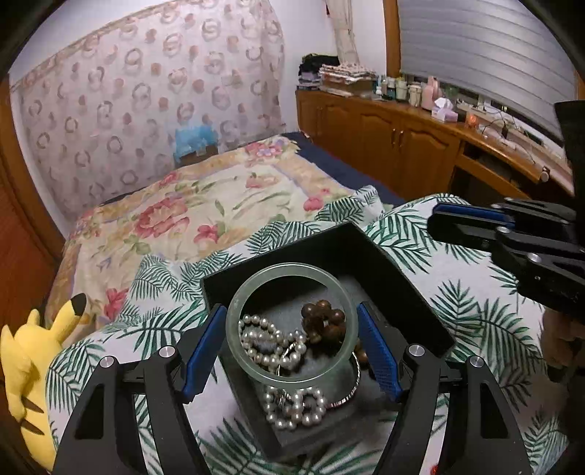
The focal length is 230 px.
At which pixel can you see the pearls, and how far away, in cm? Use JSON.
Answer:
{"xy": [272, 339], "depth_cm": 15.7}

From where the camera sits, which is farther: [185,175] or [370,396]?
[185,175]

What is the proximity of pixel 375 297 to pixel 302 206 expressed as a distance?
618mm

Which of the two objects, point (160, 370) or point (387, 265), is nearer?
point (160, 370)

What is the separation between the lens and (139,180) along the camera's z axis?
4.943 ft

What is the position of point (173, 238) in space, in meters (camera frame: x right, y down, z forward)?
(-0.416, -0.036, 0.708)

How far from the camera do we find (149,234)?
2.439 ft

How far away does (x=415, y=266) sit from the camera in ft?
0.699

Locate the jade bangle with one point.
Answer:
(291, 323)

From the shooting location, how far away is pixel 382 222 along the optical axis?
260 mm

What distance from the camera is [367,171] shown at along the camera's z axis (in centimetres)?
152.0

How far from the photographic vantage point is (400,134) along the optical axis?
109.5cm

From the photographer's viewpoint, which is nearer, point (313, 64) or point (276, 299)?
point (276, 299)

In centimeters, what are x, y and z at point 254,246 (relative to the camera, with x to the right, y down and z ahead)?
(-10.1, -0.7, 60.2)

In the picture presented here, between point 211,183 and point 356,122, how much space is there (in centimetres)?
107.7

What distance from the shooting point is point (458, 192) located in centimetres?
107.3

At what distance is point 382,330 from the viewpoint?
0.291 ft

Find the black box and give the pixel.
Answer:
(329,292)

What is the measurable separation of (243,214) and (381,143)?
1053 mm

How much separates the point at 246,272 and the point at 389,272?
104mm
